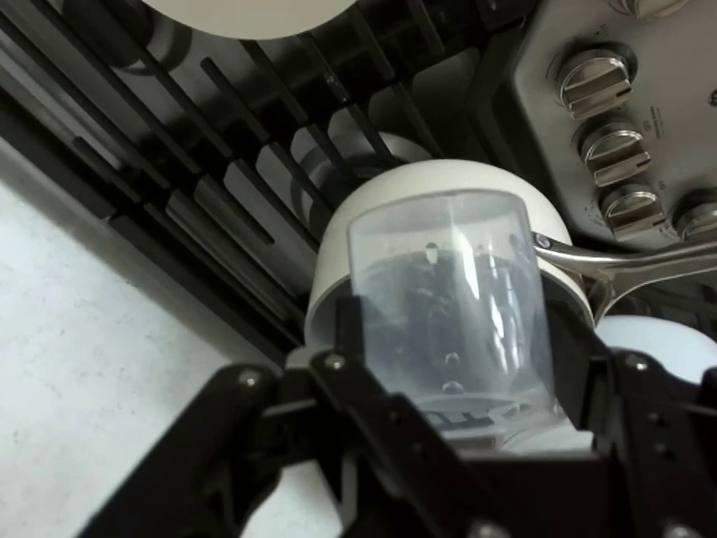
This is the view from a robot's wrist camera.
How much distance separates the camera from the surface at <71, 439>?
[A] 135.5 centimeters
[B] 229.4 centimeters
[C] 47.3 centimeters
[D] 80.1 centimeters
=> [C]
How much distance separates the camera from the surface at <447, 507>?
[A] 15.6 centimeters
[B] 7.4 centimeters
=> [B]
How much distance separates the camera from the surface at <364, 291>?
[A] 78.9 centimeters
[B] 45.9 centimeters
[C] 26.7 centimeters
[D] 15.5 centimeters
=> [D]
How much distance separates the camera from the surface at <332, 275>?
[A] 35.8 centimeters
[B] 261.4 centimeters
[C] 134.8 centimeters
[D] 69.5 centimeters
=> [A]
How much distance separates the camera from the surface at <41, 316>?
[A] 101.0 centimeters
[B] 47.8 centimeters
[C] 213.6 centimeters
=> [B]
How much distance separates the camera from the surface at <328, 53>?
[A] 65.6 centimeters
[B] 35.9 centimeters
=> [B]
